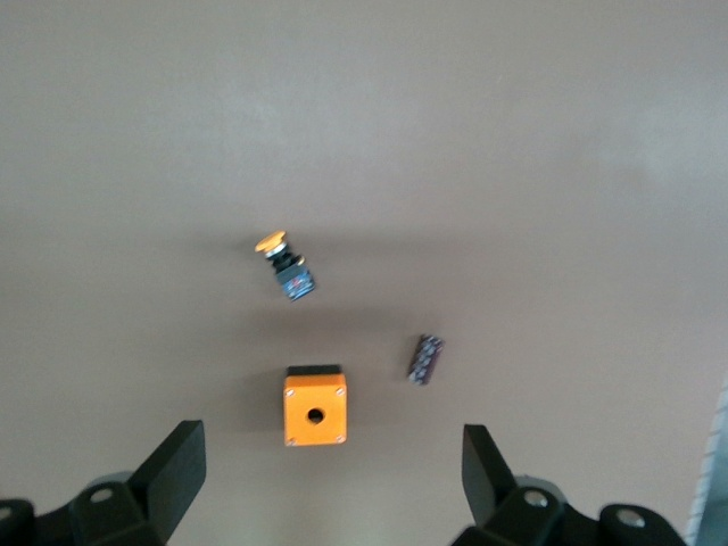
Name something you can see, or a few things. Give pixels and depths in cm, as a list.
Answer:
- orange cube (315,410): 54.4 cm
- button (284,263): 52.4 cm
- small flat black block (427,357): 57.6 cm

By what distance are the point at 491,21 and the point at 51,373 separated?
0.69 metres

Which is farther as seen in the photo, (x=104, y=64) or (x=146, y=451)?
(x=146, y=451)

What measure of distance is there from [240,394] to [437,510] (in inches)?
13.69

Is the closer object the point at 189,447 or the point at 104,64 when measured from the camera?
the point at 189,447

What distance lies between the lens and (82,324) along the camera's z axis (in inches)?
20.94

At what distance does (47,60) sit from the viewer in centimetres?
46.6

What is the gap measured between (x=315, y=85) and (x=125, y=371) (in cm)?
42.2

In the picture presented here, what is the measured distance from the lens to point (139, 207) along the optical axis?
0.51 metres

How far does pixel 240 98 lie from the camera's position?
50.0 centimetres

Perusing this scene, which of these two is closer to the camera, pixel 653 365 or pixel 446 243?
pixel 446 243

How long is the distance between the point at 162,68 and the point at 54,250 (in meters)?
0.24

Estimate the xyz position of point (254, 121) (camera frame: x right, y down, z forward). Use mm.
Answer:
(-130, -178, 508)

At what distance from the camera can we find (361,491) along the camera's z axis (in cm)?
63.7

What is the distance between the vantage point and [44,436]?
55.6 cm

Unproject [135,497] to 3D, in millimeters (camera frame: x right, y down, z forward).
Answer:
(-60, 58, 114)

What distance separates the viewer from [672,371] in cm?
66.4

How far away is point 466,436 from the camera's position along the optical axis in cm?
15.0
